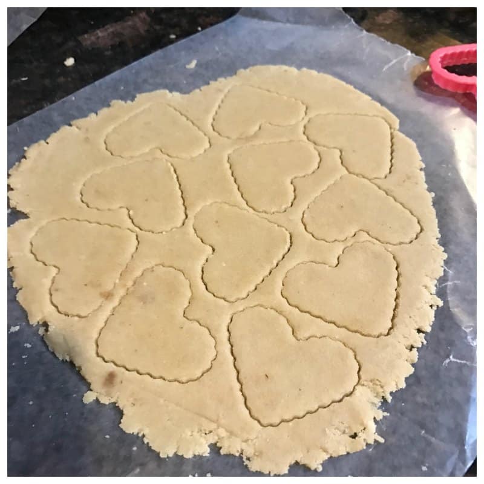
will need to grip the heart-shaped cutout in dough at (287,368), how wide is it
About 7.0 cm.
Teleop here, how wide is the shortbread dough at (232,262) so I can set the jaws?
About 25.9 cm.
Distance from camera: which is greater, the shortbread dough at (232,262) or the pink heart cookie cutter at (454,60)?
The pink heart cookie cutter.
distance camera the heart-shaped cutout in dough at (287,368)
About 47.2 cm.
